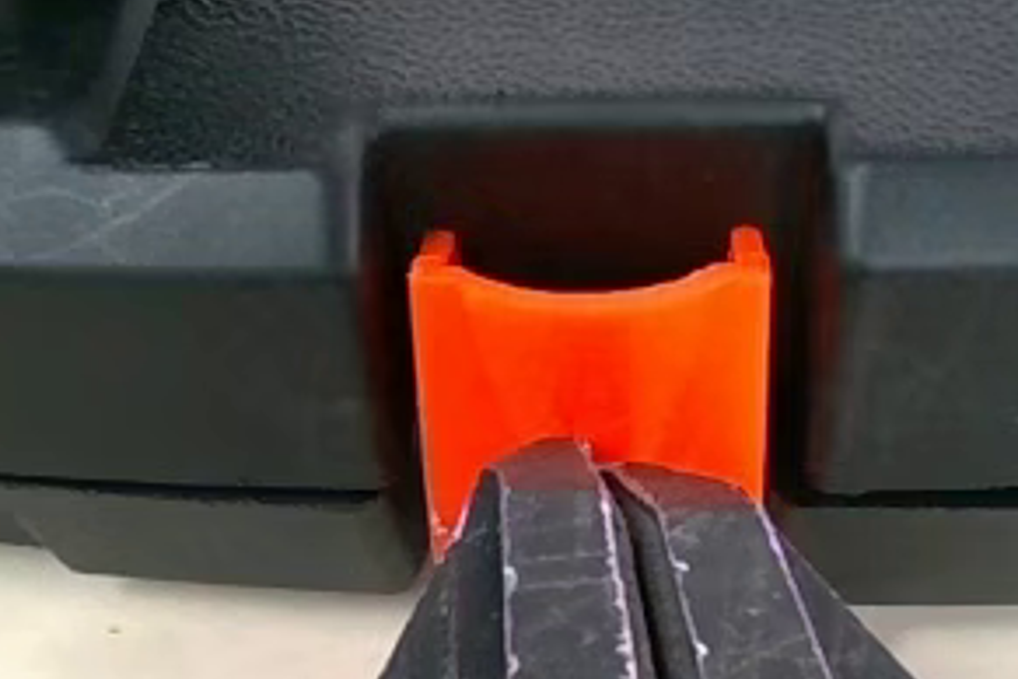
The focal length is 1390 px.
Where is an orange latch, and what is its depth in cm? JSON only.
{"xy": [645, 372], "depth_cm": 9.7}
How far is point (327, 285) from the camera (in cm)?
10.8
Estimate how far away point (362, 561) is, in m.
0.140
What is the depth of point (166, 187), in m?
0.108
